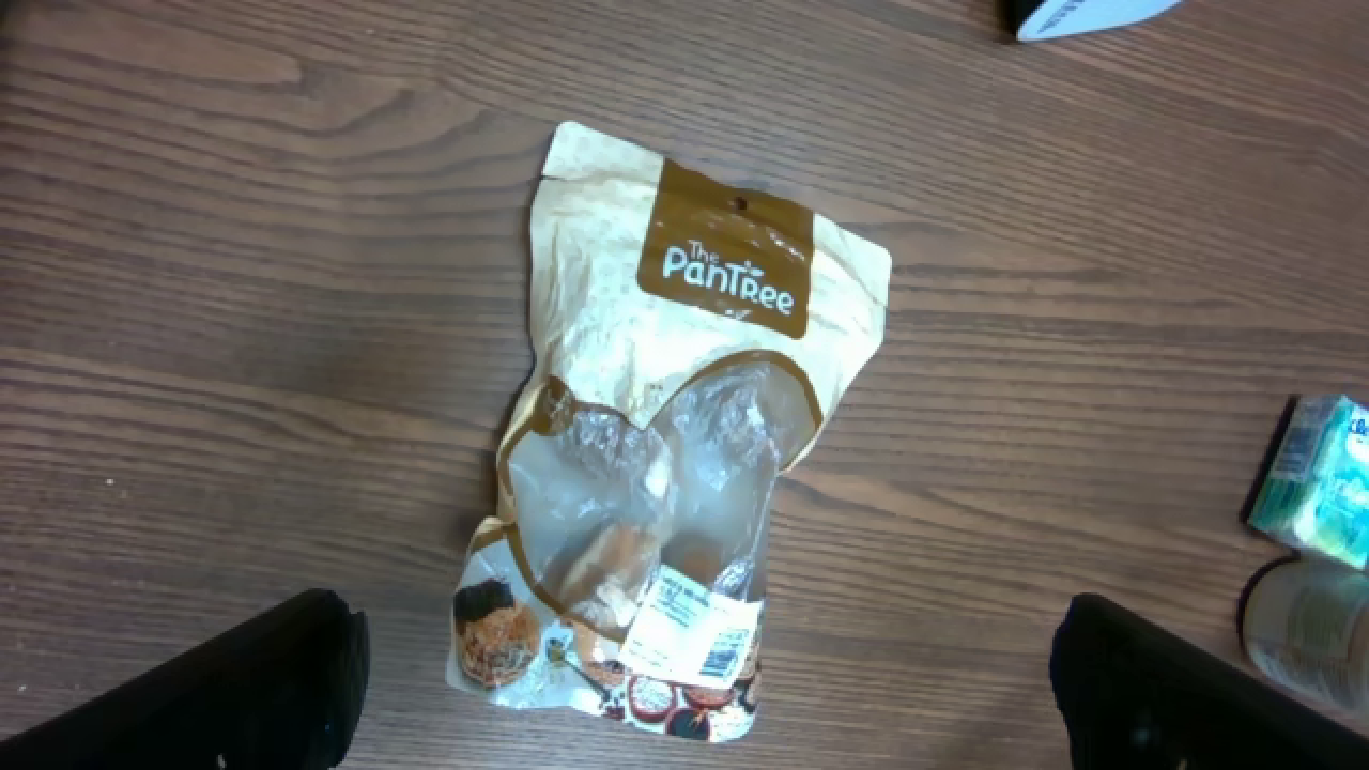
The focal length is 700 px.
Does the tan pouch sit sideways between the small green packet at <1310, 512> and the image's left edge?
yes
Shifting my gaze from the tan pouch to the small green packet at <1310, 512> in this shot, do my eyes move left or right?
right
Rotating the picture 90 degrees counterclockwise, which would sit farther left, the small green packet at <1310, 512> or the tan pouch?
the tan pouch
